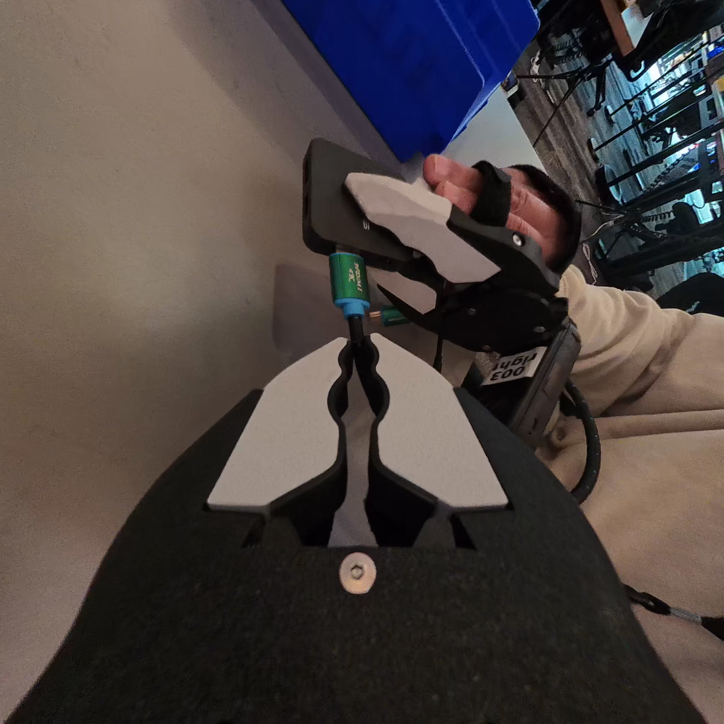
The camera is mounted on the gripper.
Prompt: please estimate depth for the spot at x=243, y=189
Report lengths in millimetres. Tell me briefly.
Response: In camera coordinates, the spot at x=243, y=189 has a depth of 220 millimetres.

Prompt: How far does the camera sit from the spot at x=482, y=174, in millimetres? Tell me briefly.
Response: The range from the camera to the spot at x=482, y=174 is 160 millimetres.

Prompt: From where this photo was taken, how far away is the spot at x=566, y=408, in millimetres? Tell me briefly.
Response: Measured from the camera, the spot at x=566, y=408 is 412 millimetres away.

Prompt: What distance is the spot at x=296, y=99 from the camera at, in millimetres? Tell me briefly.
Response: The distance between the lens and the spot at x=296, y=99 is 260 millimetres.

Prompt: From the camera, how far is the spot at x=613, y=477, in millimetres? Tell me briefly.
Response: The camera sees the spot at x=613, y=477 at a depth of 293 millimetres.

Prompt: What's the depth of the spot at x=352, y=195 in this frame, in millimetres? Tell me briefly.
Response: From where the picture was taken, the spot at x=352, y=195 is about 159 millimetres away.

